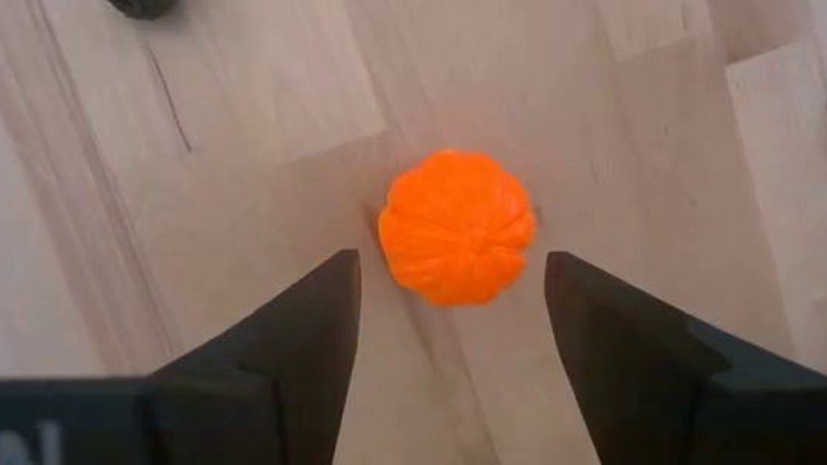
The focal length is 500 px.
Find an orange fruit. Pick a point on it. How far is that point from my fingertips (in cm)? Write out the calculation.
Where the fingertips would meet: pixel (464, 273), depth ≈ 10.9 cm
Orange fruit: pixel (456, 226), depth ≈ 15.1 cm
Ahead = object depth − fingertip depth = 15.1 − 10.9 = 4.2 cm
Right of the fingertips ≈ 0.1 cm
Down from the fingertips ≈ -0.7 cm
Straight-line distance = √(ahead² + right² + down²) = √(4.2² + 0.1² + (-0.7)²) = 4.3 cm
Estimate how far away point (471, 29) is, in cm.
18.2
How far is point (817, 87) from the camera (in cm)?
20.8
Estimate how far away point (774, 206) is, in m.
0.208
